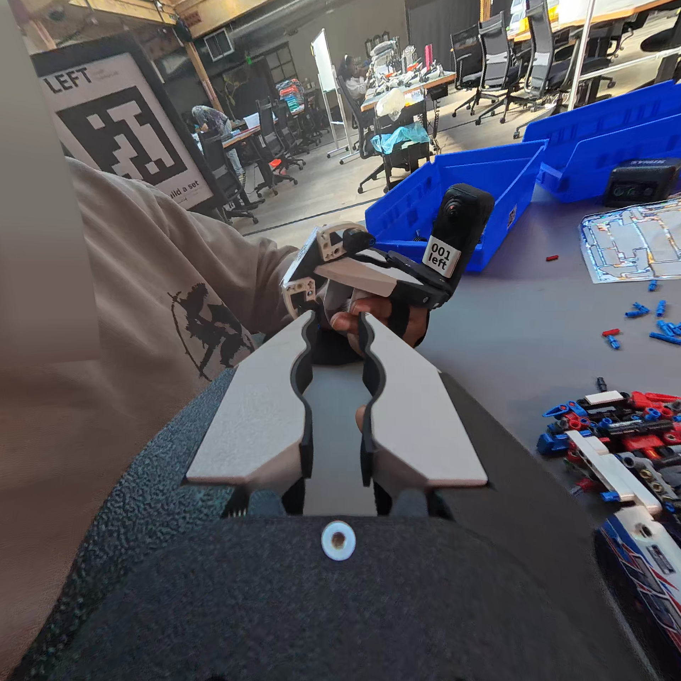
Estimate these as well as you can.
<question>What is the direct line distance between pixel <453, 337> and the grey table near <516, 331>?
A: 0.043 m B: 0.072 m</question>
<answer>B: 0.072 m</answer>
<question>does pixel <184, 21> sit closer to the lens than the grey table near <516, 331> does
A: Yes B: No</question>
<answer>B: No</answer>
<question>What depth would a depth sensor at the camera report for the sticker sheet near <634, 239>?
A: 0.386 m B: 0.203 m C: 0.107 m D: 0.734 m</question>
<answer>A: 0.386 m</answer>
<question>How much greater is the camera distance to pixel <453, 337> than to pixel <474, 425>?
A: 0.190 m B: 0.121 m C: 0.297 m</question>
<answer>C: 0.297 m</answer>
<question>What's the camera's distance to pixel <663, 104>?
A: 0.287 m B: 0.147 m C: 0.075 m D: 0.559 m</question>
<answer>D: 0.559 m</answer>
